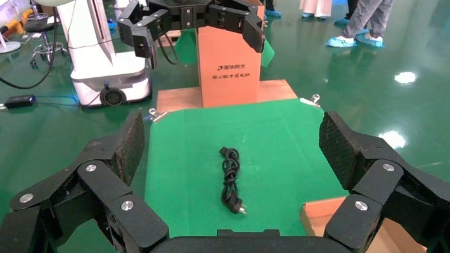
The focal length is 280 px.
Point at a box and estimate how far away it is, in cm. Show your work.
Location: (228, 59)
Edges: (199, 67), (259, 64)
Size in pixels = √((259 − 199)² + (67 − 64)²) = 60 px
Real size ≈ 45.2 cm
Depth = focal length × real size / size in pixels = 280 × 45.2 / 60 = 210.9 cm
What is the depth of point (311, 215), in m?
0.598
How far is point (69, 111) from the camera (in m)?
2.248
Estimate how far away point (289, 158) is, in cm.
79.7
